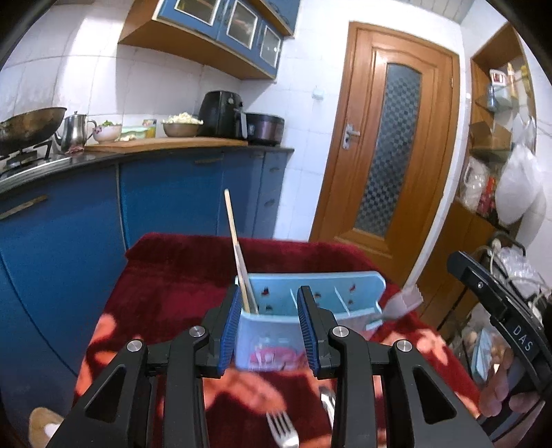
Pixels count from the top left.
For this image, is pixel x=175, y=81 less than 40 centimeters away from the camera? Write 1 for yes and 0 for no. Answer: 0
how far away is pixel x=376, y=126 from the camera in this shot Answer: 116.5 centimeters
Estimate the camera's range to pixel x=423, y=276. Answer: 119.0 centimeters
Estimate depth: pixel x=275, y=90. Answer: 132.9 centimeters
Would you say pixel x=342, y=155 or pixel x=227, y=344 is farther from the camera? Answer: Pixel x=342, y=155
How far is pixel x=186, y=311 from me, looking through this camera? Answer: 28.6 centimeters
